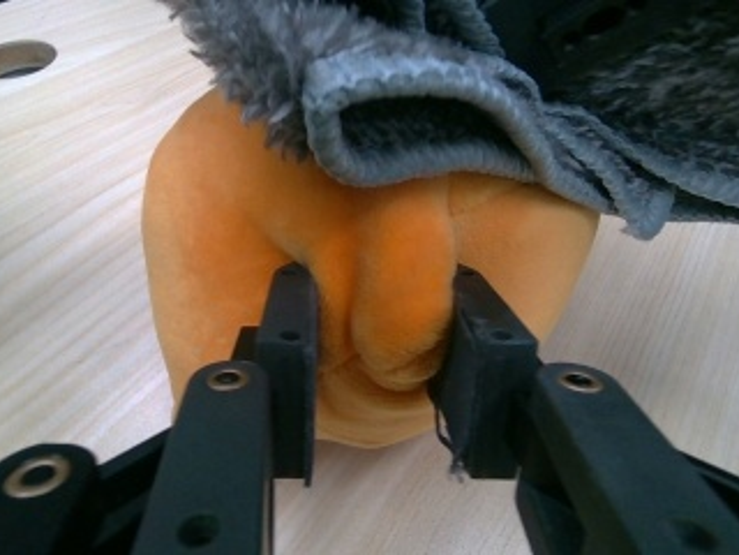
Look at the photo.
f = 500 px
closer one (the orange plush toy located at (361, 264), the point at (278, 509)): the orange plush toy located at (361, 264)
the orange plush toy located at (361, 264) to the point at (215, 297) dist: 3 centimetres
d(the point at (278, 509), the point at (75, 75)): 28 centimetres
measured depth of the point at (75, 75): 29 centimetres
the point at (675, 63)/the point at (84, 352) closer to camera: the point at (675, 63)
